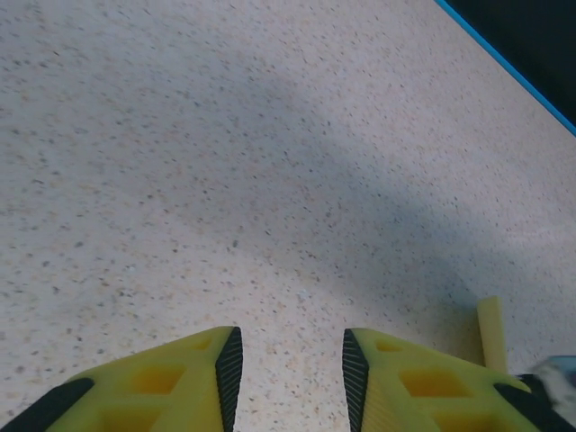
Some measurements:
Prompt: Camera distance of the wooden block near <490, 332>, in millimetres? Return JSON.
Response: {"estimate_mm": 323}

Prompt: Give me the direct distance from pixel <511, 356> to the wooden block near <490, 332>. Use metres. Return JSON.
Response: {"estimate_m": 0.07}

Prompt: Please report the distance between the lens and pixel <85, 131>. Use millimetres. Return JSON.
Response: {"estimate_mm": 216}

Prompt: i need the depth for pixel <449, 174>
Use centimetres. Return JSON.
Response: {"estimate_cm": 38}

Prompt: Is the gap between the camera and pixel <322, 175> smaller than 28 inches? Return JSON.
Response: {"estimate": true}

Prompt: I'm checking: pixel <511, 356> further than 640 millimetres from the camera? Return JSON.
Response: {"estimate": false}

